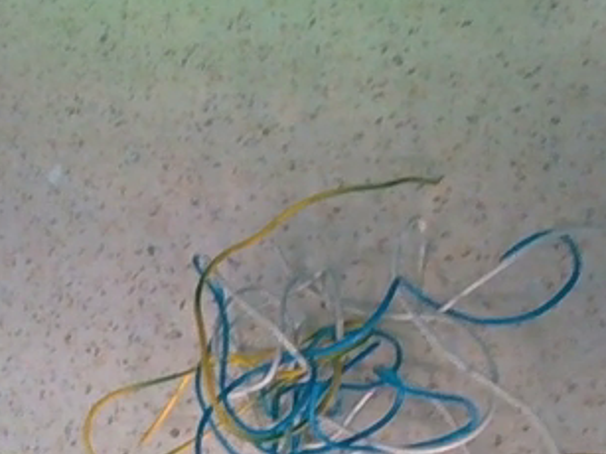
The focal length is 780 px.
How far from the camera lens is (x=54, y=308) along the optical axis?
1.076ft

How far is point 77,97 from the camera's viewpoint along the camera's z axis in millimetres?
362

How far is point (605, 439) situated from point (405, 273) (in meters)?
0.080

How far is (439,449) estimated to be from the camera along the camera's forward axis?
0.233 metres

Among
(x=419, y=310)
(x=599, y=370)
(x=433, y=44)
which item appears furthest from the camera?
(x=433, y=44)

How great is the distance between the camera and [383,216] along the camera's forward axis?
27.5 centimetres

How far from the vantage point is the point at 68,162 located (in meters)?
0.352

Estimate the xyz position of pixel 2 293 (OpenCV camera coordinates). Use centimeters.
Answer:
(-13.5, 3.0, 34.4)

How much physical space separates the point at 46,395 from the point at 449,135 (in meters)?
0.191

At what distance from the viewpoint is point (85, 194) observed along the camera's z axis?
13.40 inches

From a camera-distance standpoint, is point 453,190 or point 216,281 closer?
point 453,190

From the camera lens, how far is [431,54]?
0.287m

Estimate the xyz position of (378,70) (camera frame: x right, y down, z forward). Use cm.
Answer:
(2.8, -6.0, 29.5)

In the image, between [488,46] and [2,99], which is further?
[2,99]

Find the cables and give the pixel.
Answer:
(318, 379)

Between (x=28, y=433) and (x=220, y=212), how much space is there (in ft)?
0.393

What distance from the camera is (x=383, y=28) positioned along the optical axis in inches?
11.80

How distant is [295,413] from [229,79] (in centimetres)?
14.5
